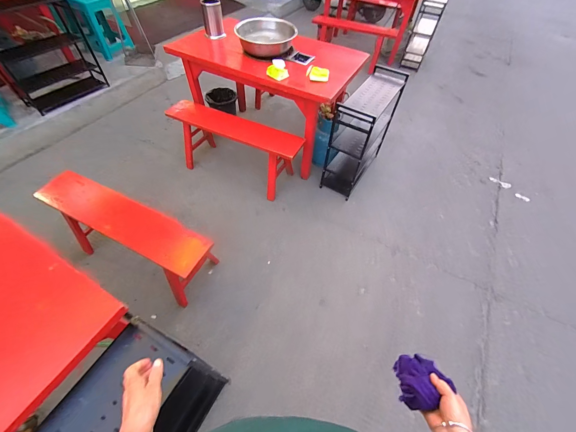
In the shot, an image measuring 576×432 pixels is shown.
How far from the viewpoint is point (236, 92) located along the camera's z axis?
213.7 centimetres

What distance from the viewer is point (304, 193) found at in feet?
5.879

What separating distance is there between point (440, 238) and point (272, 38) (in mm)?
1644

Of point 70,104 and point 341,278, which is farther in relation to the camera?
point 70,104

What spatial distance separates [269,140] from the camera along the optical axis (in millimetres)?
1595

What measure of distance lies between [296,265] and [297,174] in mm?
747

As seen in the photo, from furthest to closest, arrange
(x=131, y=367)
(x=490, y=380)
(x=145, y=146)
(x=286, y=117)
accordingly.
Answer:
(x=286, y=117), (x=145, y=146), (x=490, y=380), (x=131, y=367)

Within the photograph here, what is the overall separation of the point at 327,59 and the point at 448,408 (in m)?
1.783

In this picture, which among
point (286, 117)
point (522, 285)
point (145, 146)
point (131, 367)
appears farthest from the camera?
point (286, 117)

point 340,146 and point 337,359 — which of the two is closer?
point 337,359

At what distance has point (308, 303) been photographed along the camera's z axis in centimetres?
136.8

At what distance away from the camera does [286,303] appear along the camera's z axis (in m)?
1.376

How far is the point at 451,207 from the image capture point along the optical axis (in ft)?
5.804

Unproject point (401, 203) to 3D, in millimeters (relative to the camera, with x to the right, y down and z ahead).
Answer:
(789, -87, 1758)

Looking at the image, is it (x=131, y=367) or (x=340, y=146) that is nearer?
(x=131, y=367)

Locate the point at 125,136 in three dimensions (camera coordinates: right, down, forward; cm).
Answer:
(-135.6, -66.3, 211.4)

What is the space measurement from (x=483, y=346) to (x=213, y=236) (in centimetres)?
157.5

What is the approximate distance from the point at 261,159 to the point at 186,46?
0.906 m

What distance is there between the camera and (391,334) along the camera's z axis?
1.284 metres

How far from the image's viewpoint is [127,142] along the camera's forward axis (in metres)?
2.071

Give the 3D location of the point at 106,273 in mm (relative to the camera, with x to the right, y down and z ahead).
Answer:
(-1073, 340, 1497)

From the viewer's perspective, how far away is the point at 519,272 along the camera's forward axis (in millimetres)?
1490

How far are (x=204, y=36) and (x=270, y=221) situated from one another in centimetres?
132.8
